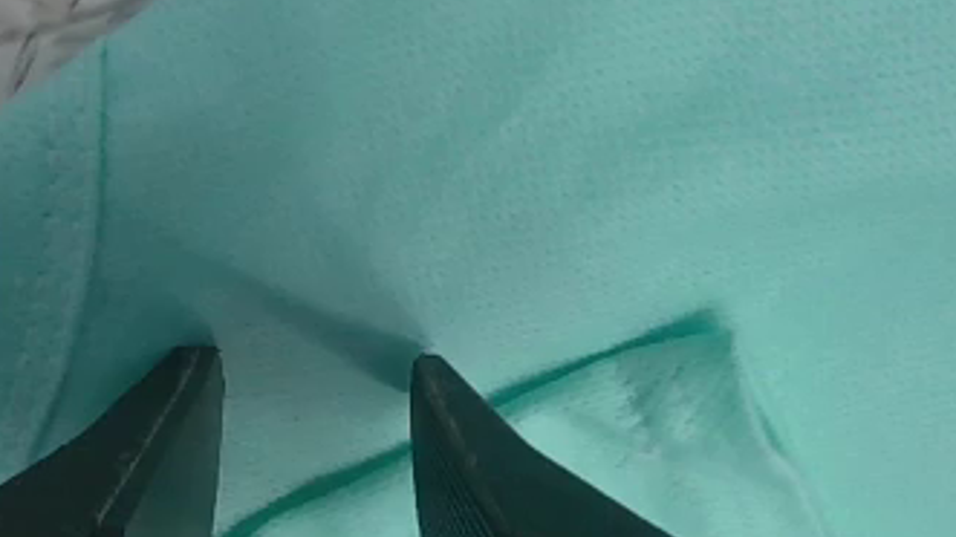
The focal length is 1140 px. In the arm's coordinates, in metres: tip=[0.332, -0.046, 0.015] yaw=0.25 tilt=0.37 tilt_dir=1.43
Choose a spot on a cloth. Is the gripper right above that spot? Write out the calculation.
Cloth: pixel (778, 27)
Where the gripper would land: (302, 369)
Offset right in the picture ≈ 0.056 m
Offset up in the picture ≈ 0.046 m
Picture right, in the arm's axes = (cos(yaw), sin(yaw)) = (cos(0.25), sin(0.25)) = (0.969, 0.247)
Picture up, in the arm's axes = (-sin(yaw), cos(yaw)) = (-0.247, 0.969)
Move = offset right * picture right + offset up * picture up = 0.056 * (0.969, 0.247) + 0.046 * (-0.247, 0.969) = (0.043, 0.058) m
Goal = tip + move = (0.332, -0.046) + (0.043, 0.058) = (0.375, 0.012) m
Distance to move = sqrt(0.043^2 + 0.058^2) = 0.072 m
Lined up (within 0.02 m)? 0.072 >= 0.02, so no
